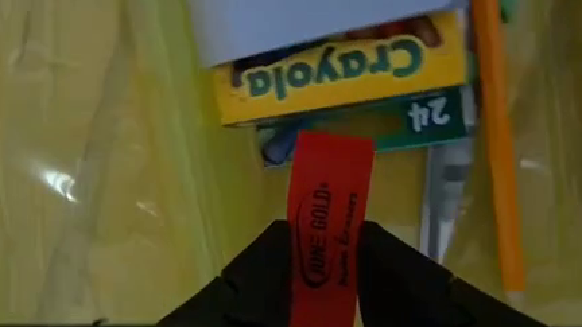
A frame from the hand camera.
For this image, determine the depth of the crayon box seen at (342, 63). In m, please. No need to be exact.
=> 0.13
Now determine: the small red eraser seen at (329, 233) or the orange pencil seen at (495, 101), which is farther from the camera?
=> orange pencil
The spot at (166, 8) further away than the spot at (166, 166)? Write 1 for yes and 0 for no.
=> 0
How far away does the spot at (70, 31) sit from the point where this was shot, in m? No need to be exact.
=> 0.18
